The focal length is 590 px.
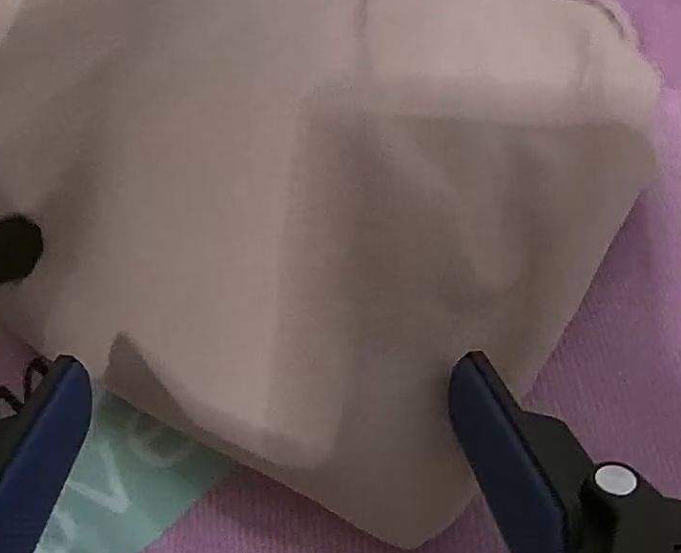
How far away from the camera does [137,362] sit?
0.415ft

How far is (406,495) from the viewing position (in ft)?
0.377

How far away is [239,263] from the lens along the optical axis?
0.122 m

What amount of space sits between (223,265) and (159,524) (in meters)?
0.065

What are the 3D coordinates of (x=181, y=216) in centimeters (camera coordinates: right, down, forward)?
(-3.6, -1.3, 13.0)

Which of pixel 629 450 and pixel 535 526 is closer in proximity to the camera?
pixel 535 526

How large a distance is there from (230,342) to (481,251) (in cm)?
5.6

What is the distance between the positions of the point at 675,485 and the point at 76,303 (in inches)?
5.95

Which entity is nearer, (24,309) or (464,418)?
(464,418)

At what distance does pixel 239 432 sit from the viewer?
0.114 metres

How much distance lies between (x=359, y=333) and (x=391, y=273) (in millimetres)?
14

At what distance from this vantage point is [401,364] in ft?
0.387

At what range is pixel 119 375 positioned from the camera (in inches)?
5.10

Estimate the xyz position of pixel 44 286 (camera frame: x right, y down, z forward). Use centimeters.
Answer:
(-7.9, 0.4, 14.3)

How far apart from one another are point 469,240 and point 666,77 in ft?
0.491

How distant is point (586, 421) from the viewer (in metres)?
0.128

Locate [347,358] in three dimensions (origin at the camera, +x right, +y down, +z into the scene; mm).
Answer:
(2, 16, 116)

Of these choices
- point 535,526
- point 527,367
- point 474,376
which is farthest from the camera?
point 527,367

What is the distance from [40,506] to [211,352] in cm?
4.9

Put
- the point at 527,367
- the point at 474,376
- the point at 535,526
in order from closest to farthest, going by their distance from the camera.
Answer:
the point at 535,526 < the point at 474,376 < the point at 527,367

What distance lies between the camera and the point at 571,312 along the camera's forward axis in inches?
5.21

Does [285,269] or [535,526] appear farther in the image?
[285,269]

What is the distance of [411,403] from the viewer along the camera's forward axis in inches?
4.60
